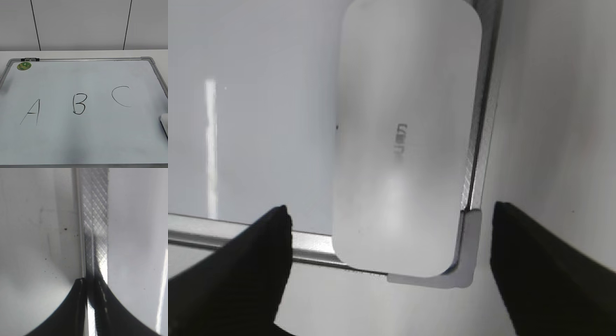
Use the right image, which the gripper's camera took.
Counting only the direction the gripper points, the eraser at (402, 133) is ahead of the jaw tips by 55 mm.
